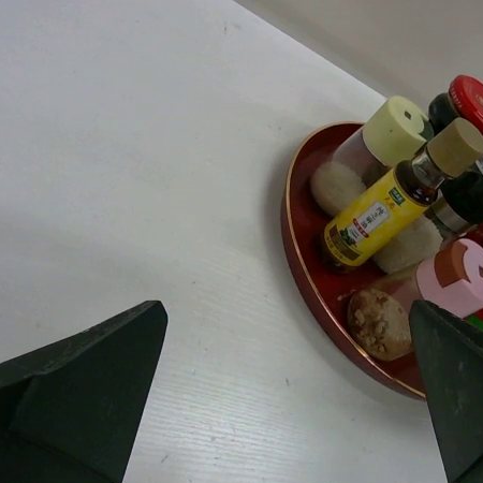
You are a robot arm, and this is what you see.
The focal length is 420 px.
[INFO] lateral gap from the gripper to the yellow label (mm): right 64
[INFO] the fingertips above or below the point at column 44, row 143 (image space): below
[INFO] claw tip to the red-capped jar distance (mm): 270
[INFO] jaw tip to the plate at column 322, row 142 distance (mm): 299
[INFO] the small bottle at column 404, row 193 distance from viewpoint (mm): 279
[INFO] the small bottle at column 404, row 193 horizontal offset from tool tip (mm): right 75
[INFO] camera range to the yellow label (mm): 292
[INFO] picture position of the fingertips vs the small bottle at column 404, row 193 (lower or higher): lower
